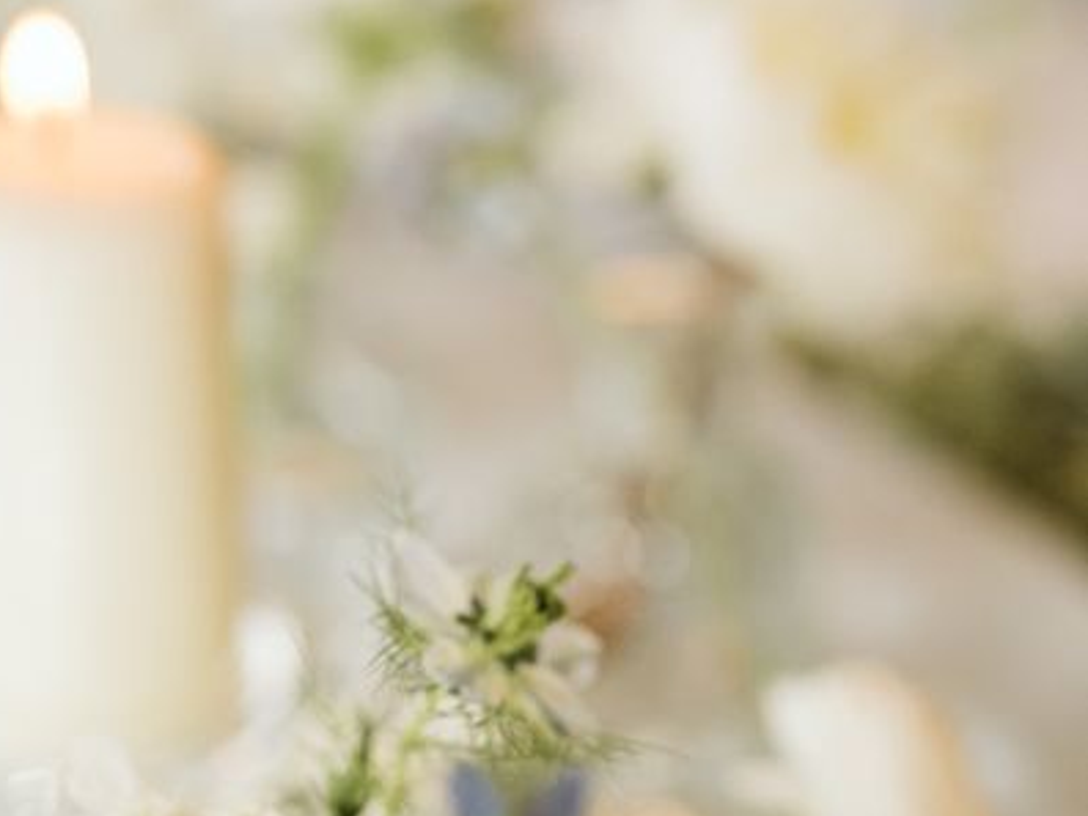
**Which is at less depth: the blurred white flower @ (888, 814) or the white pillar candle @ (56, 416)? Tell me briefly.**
Closer: the blurred white flower

